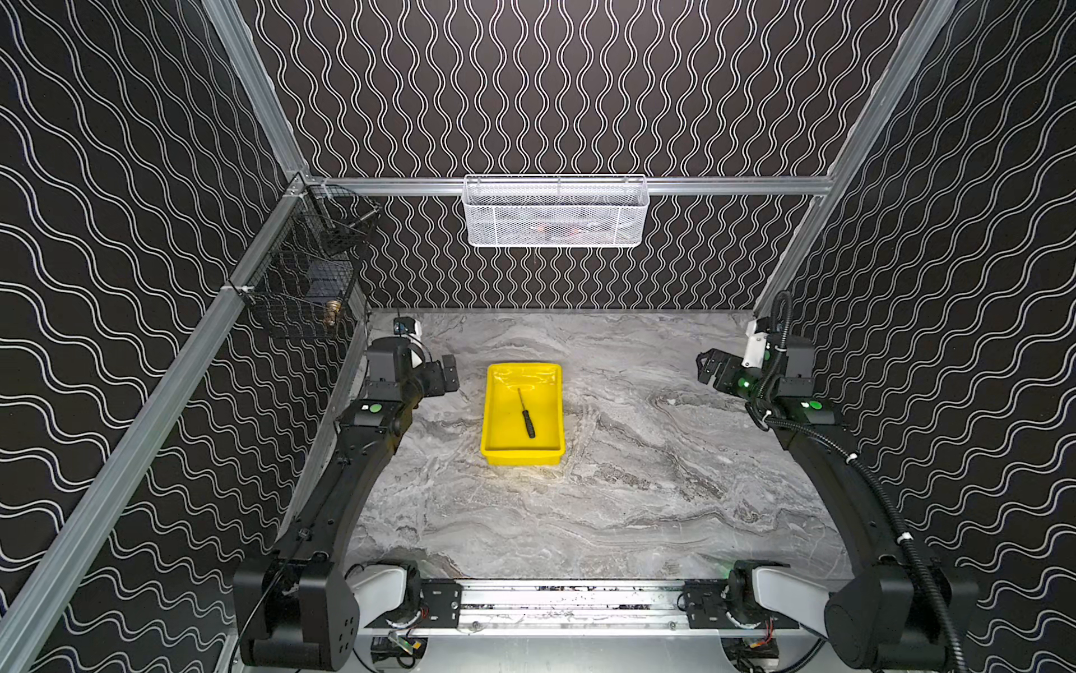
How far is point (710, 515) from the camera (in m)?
0.869
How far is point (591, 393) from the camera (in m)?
1.058
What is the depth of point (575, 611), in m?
0.762
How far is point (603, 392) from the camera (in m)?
1.058
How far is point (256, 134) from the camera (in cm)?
81.8
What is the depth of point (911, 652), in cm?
41.0
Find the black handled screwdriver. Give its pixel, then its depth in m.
(530, 432), 0.964 m
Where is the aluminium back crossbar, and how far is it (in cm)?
(348, 186), 93.8 cm
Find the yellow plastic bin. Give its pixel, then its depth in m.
(505, 440), 0.959 m
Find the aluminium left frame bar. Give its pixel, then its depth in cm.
(123, 445), 53.4 cm
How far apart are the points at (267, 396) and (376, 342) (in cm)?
38.6
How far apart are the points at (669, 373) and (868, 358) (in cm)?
41.0
